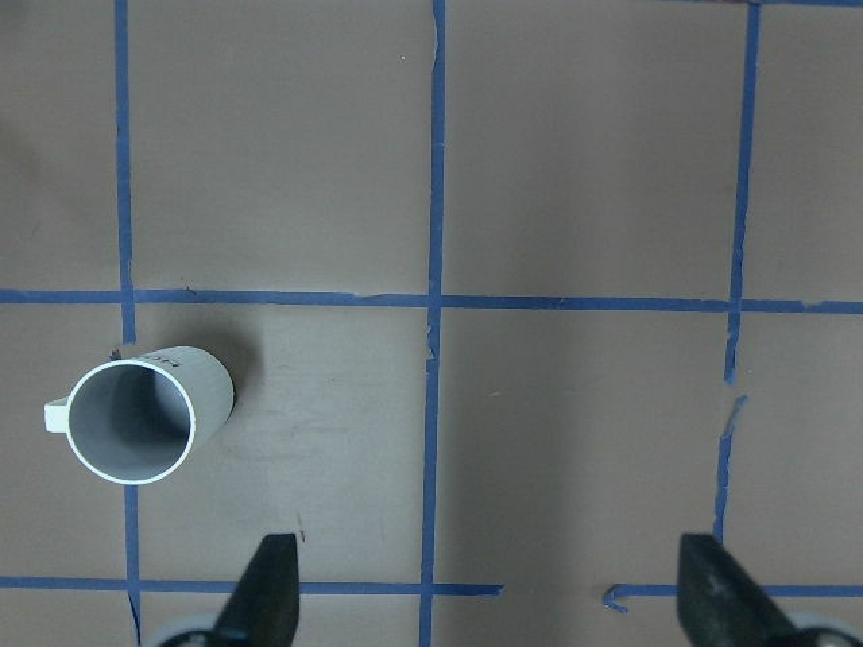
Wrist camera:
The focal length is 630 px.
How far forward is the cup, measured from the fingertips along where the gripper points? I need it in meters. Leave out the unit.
0.314
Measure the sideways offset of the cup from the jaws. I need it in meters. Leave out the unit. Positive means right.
-0.243
